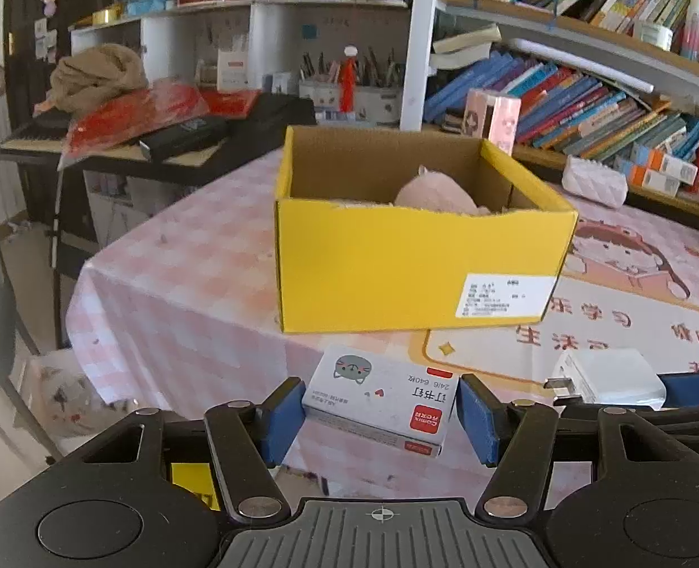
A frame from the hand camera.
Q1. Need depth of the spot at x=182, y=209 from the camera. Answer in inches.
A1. Roughly 20.4 inches.

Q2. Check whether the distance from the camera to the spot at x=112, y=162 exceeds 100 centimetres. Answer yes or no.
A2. No.

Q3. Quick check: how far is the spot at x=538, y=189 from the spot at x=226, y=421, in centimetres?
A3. Roughly 34.5 centimetres.

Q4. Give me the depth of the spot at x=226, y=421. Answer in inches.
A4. Roughly 3.6 inches.

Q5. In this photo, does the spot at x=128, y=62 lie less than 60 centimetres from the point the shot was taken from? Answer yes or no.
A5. No.

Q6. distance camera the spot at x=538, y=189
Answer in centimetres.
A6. Roughly 34.7 centimetres.

